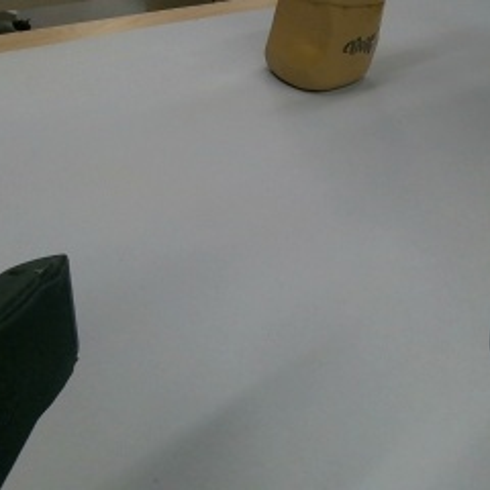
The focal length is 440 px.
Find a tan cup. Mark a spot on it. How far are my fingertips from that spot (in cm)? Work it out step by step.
Where the fingertips would meet: at (275, 274), depth ≈ 11.4 cm
Tan cup: at (321, 39), depth ≈ 30.3 cm
Forward = object depth - fingertip depth = 30.3 - 11.4 = 18.9 cm
Right of the fingertips ≈ 4.8 cm
Down from the fingertips ≈ -14.8 cm
Distance = √(forward² + right² + down²) = √(18.9² + 4.8² + (-14.8)²) = 24.5 cm
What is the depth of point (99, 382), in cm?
15.4
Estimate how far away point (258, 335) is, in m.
0.173
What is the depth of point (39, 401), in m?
0.077
